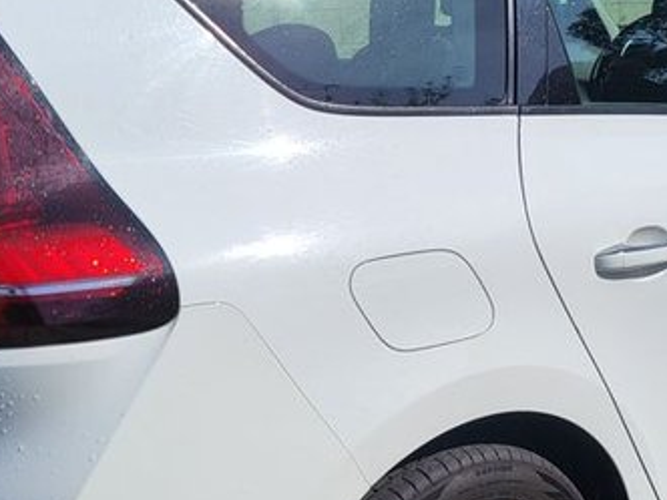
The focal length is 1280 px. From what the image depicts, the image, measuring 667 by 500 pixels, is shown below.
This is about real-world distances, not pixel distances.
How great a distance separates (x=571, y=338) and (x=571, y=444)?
0.77ft

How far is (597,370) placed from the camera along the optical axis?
234 cm

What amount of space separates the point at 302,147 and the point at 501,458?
0.65 metres

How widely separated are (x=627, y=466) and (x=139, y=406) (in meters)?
1.06

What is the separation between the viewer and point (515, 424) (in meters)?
2.29

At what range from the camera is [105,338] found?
72.7 inches

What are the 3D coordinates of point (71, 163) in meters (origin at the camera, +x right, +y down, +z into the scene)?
(-0.37, -0.12, 1.89)

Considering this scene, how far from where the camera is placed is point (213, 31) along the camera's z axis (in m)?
2.04

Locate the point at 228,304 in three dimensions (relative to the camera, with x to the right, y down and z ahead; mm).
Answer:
(-151, 80, 1898)

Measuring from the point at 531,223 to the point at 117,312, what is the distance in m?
0.76

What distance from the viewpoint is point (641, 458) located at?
2476 millimetres

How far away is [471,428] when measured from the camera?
7.23 feet

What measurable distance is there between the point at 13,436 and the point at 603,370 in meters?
1.08

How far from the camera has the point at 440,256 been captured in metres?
2.11

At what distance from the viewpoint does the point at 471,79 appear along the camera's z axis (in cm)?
229

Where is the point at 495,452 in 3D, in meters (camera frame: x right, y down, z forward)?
(0.28, 0.36, 2.23)

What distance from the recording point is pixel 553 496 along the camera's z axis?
91.8 inches
